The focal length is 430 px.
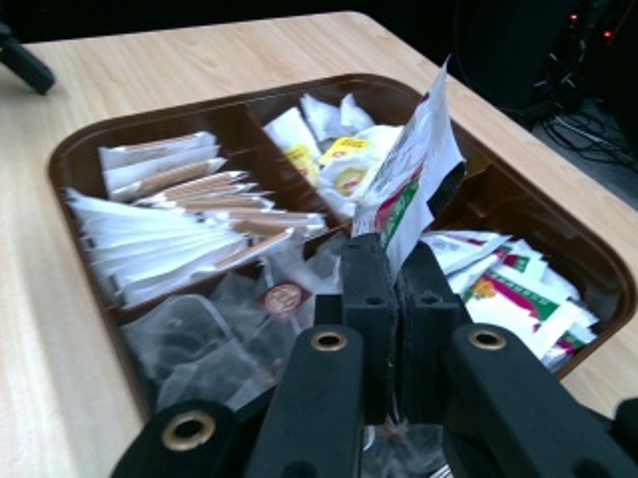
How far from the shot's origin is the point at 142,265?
0.691 ft

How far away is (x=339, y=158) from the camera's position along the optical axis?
0.907ft

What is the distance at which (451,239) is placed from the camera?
27.1 centimetres

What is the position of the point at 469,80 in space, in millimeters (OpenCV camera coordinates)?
(565, -593, 1583)

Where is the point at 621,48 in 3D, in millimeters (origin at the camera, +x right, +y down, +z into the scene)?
(1166, -735, 1587)

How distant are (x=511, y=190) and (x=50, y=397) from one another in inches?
11.42

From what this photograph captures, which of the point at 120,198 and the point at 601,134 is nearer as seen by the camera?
the point at 120,198

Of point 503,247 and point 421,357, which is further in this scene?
point 503,247

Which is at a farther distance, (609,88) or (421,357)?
(609,88)

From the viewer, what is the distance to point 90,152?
259 mm

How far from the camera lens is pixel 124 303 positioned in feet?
0.647

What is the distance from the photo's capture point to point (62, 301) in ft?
0.829

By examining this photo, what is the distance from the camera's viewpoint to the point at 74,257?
27.3 centimetres

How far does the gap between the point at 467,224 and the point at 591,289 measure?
94 mm

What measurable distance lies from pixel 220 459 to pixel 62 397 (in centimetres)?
20.9

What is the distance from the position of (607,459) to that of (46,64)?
49.2cm

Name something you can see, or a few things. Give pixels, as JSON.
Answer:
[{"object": "small printed sachet", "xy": [413, 174]}]

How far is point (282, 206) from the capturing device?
0.914 ft
